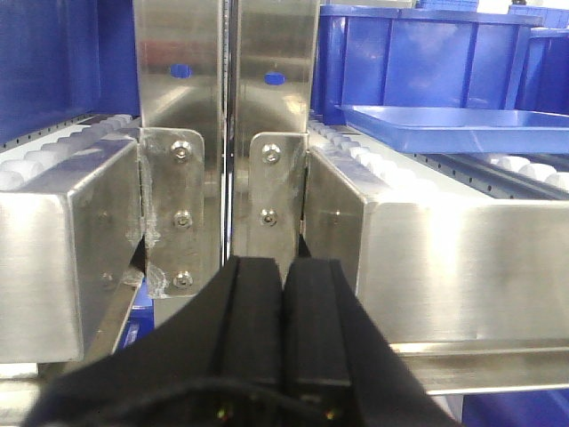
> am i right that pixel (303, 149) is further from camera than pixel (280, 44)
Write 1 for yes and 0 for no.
1
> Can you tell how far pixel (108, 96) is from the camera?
Its depth is about 0.610 metres.
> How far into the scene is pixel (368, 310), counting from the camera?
I'd estimate 0.196 metres.
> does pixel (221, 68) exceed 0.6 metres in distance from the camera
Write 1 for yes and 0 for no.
0
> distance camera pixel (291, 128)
Depth: 0.297 metres.
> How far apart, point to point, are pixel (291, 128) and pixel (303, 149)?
Around 0.027 metres.
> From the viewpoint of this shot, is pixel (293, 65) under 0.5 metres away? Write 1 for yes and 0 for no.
1
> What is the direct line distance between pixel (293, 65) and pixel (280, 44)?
Close to 0.015 metres.
